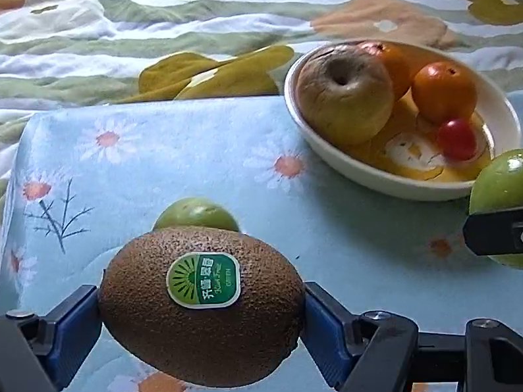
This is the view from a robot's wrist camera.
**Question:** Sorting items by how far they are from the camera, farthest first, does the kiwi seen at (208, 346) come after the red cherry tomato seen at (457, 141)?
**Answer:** yes

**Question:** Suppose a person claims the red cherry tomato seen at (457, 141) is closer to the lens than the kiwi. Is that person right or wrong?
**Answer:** wrong

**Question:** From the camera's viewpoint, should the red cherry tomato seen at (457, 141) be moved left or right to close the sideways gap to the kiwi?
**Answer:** left

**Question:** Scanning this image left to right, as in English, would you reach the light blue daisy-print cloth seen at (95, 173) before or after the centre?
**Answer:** before

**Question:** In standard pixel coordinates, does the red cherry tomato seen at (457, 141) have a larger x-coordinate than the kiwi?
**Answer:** yes

